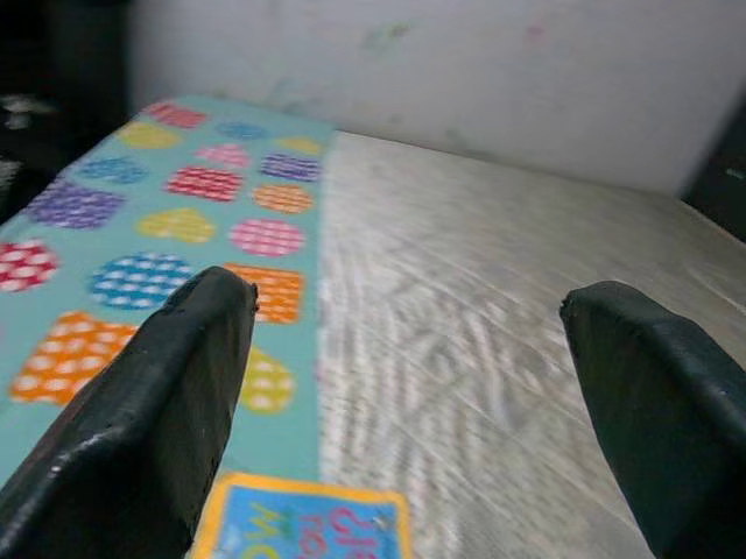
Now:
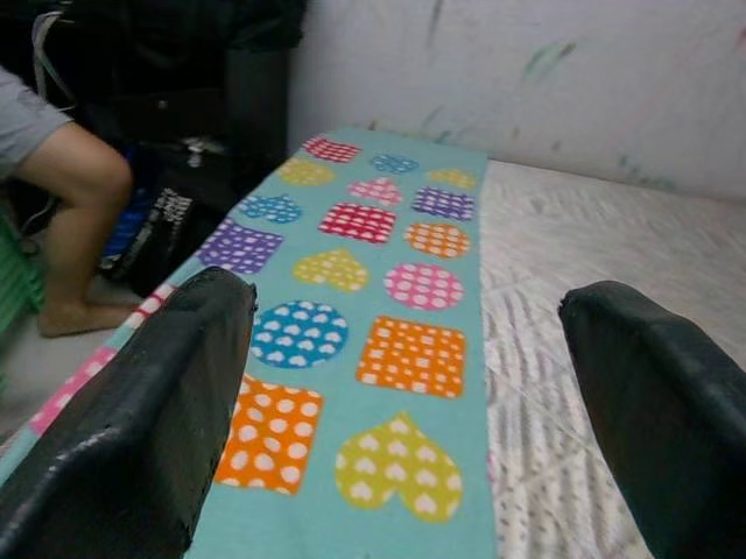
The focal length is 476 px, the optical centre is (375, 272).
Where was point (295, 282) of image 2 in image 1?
[139, 236]
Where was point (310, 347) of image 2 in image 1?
[154, 291]
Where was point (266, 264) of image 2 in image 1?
[107, 222]
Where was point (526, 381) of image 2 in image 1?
[353, 308]
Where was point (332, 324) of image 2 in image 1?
[177, 271]
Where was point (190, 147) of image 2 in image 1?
[6, 106]
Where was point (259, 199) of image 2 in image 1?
[97, 161]
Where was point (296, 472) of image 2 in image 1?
hidden
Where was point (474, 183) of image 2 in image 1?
[319, 150]
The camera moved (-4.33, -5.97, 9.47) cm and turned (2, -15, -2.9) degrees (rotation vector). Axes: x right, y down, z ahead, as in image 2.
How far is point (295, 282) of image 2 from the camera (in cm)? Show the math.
Match in image 1: (139, 236)
Lens distortion: small
Corrected for the turn = (139, 236) rotated by (-2, 15, 2.9) degrees = (281, 247)
Shift in y = 247 − 282 = -35 px
Pixels from centre = 247 − 272 = -25 px
Depth = (focal length × move down − pixels from centre × move ahead) ÷ shift = (476 × (-5.97) − (-25) × 9.47) ÷ (-35) = (-2841.72 − (-236.75)) ÷ (-35) = -2604.97 ÷ (-35) = 74.4 cm
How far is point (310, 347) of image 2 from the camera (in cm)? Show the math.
Match in image 1: (154, 291)
Lens distortion: small
Corrected for the turn = (154, 291) rotated by (-2, 15, 2.9) degrees = (291, 298)
Shift in y = 298 − 347 = -49 px
Pixels from centre = 298 − 272 = 26 px
Depth = (focal length × move down − pixels from centre × move ahead) ÷ shift = (476 × (-5.97) − 26 × 9.47) ÷ (-49) = (-2841.72 − 246.22) ÷ (-49) = -3087.94 ÷ (-49) = 63.0 cm
